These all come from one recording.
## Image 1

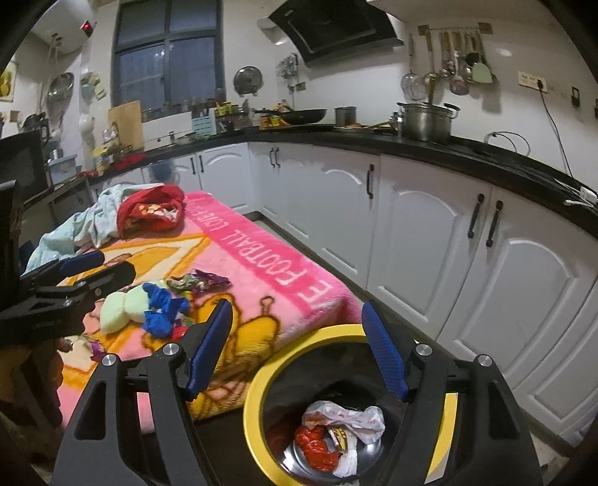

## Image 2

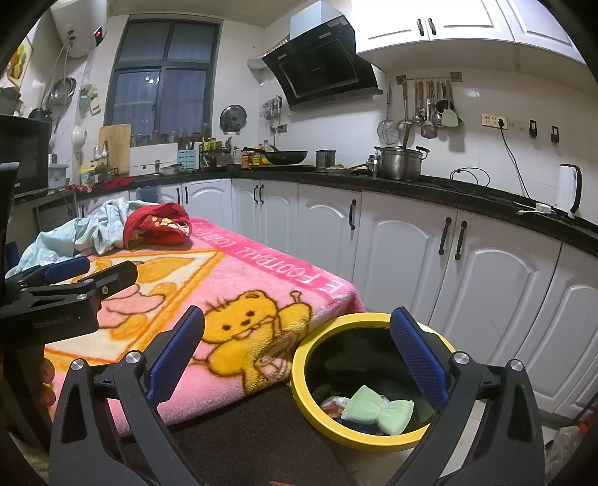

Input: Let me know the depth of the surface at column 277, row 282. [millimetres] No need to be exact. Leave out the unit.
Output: 430
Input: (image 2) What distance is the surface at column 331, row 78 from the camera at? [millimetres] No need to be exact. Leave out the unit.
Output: 1281
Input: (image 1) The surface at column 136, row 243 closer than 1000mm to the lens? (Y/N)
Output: Y
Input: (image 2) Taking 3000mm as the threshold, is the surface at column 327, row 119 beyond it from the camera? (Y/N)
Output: N
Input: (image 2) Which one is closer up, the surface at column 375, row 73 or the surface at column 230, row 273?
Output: surface at column 230, row 273
